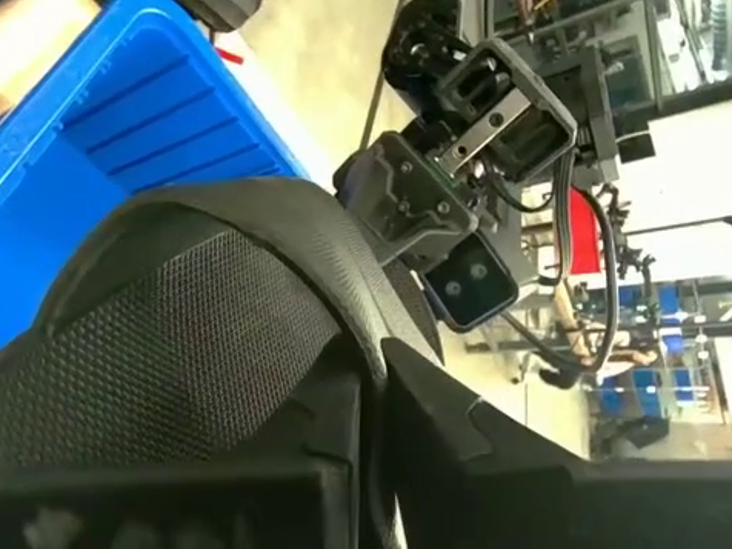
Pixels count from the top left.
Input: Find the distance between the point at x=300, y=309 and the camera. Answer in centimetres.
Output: The camera is 13.3 centimetres from the point at x=300, y=309.
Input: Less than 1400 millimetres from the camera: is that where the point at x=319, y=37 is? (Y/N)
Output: N.
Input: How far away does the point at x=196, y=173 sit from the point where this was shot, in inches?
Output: Somewhere near 19.1 inches.
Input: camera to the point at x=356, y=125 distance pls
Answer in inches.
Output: Looks like 114.0 inches.
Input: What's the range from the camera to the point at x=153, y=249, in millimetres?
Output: Roughly 114 millimetres from the viewpoint.
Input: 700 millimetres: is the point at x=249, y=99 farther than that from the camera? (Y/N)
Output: N.
